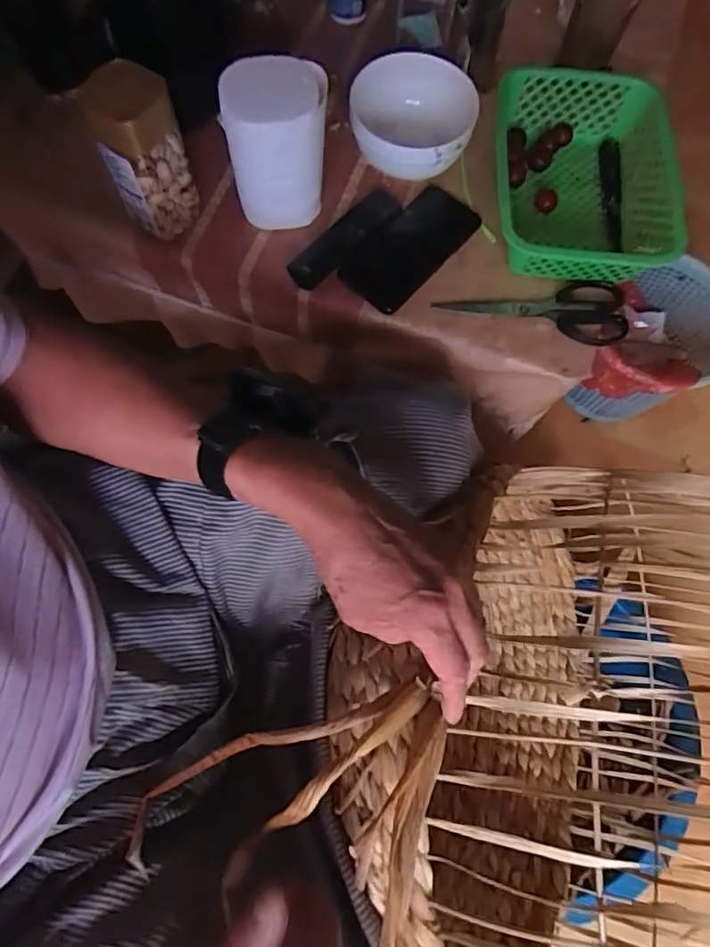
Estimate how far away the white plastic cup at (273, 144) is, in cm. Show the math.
Opposite edges: (272, 55), (272, 231)
Real size across the view ≈ 17.8 cm
Size in pixels = 231 − 55 = 176 px
Focal length ≈ 550 px
Distance = focal length × real size / size in pixels = 550 × 17.8 / 176 = 55.6 cm
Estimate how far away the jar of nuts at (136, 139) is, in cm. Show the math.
Opposite edges: (106, 63), (185, 231)
Real size across the view ≈ 18.1 cm
Size in pixels = √((185 − 106)² + (231 − 63)²) = 186 px
Distance = focal length × real size / size in pixels = 550 × 18.1 / 186 = 53.5 cm
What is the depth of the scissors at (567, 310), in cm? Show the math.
Opposite edges: (431, 304), (628, 327)
Real size across the view ≈ 20.7 cm
Size in pixels = √((628 − 431)² + (327 − 304)²) = 198 px
Distance = focal length × real size / size in pixels = 550 × 20.7 / 198 = 57.5 cm
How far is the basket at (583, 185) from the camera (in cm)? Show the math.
Opposite edges: (591, 71), (591, 280)
Real size across the view ≈ 22.5 cm
Size in pixels = 280 − 71 = 209 px
Distance = focal length × real size / size in pixels = 550 × 22.5 / 209 = 59.2 cm
